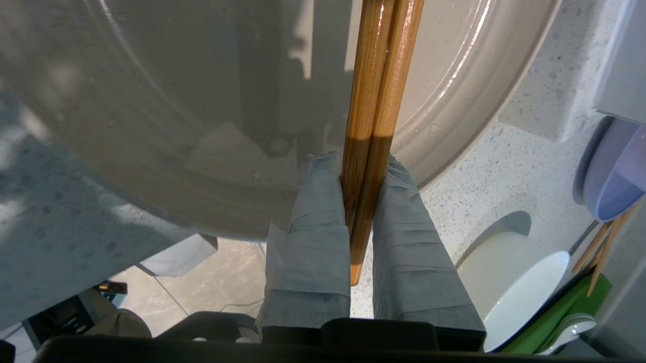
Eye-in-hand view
far object the spot at pixel (518,285) vs the plate seen at (202,126): the spot at pixel (518,285)
estimated depth of the spot at pixel (97,170): 96 millimetres
distance to the spot at pixel (314,145) minus distance to the spot at pixel (45,34): 71 millimetres
distant one of the spot at pixel (34,179), the spot at pixel (611,42): the spot at pixel (611,42)
the spot at pixel (245,107) camera depth: 133 millimetres
estimated 3D distance, the spot at pixel (45,34) to the spot at pixel (314,145): 101 millimetres
d(the plate seen at (202,126), the spot at pixel (611,42)): 217 millimetres
